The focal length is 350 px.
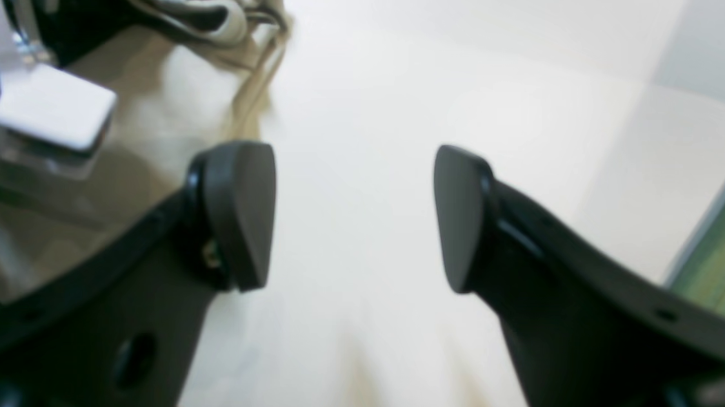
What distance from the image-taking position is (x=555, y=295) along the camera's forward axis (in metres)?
0.066

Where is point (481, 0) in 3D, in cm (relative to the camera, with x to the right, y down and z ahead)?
(8.3, -14.2, 24.4)

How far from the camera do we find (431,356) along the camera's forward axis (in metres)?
0.257

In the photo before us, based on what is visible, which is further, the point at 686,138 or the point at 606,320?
the point at 686,138

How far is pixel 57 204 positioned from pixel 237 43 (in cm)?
14.5

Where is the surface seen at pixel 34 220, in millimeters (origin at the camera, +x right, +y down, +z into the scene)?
(-191, 10, 199)

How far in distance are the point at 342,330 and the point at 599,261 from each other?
0.208 meters

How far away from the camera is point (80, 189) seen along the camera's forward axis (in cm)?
20.0

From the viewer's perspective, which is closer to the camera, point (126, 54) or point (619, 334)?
point (619, 334)

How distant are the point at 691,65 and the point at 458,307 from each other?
0.251 metres

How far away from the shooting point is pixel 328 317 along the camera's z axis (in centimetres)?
24.6

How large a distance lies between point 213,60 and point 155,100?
43mm

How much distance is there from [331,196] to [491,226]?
0.564 feet

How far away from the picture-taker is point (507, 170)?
0.255m

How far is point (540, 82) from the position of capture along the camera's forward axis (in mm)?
253

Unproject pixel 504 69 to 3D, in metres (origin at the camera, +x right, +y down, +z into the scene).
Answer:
(0.101, -0.095, 0.250)

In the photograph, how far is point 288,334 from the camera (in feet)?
0.800

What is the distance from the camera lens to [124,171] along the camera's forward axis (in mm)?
204

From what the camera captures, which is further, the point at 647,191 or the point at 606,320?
the point at 647,191

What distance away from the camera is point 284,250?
0.790 feet

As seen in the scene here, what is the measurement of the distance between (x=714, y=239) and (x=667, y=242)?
39 mm
